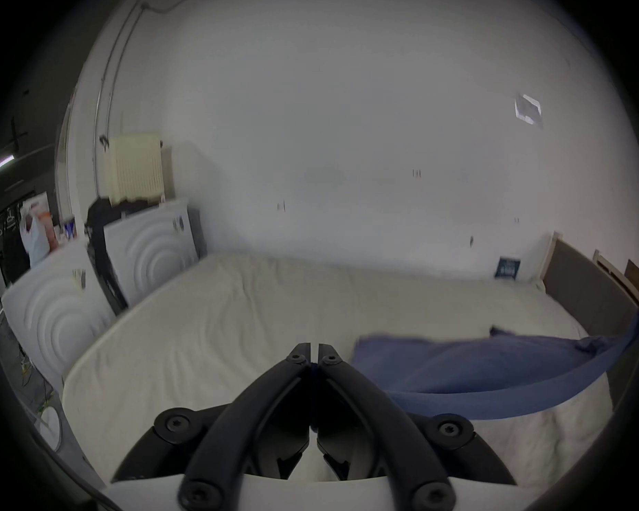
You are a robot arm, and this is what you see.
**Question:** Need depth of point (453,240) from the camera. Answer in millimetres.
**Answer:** From where the picture was taken, point (453,240) is about 806 millimeters away.

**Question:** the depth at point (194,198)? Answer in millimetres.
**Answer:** Point (194,198) sits 1097 millimeters from the camera.

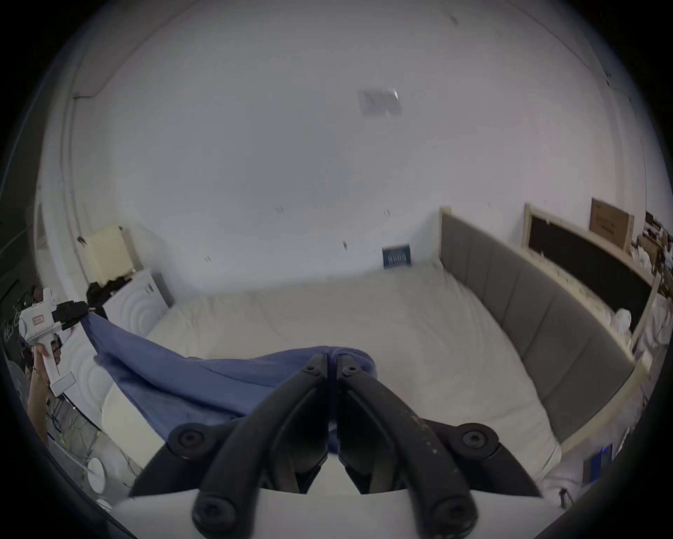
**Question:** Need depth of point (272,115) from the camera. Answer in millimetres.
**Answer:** From where the picture was taken, point (272,115) is about 845 millimeters away.

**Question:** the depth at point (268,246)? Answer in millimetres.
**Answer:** Point (268,246) sits 1192 millimeters from the camera.

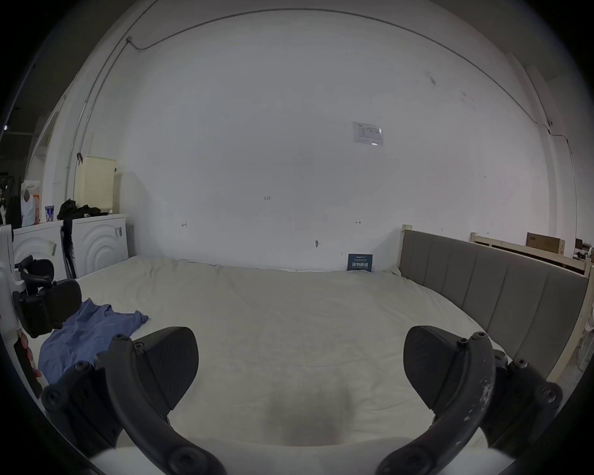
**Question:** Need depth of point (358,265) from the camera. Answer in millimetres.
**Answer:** From where the picture was taken, point (358,265) is about 1214 millimeters away.

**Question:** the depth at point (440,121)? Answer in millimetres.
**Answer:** Point (440,121) sits 1037 millimeters from the camera.

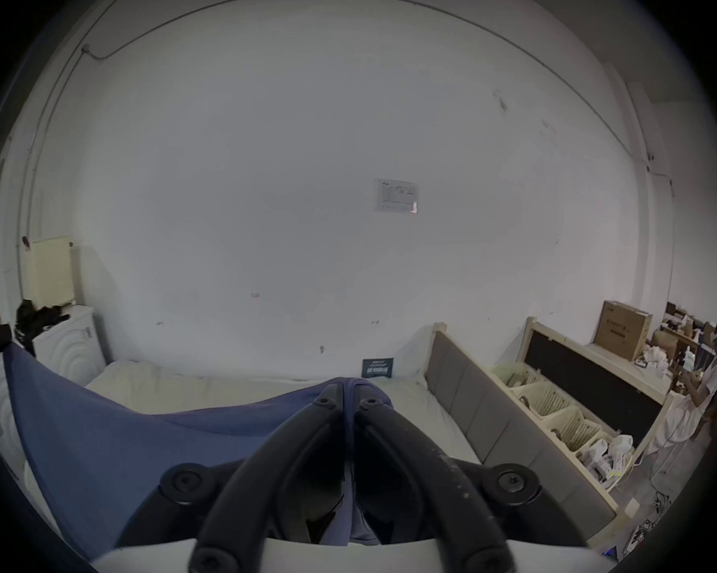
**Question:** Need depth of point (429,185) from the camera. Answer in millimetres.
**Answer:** From where the picture was taken, point (429,185) is about 1056 millimeters away.

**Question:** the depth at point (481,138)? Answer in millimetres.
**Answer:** Point (481,138) sits 1031 millimeters from the camera.

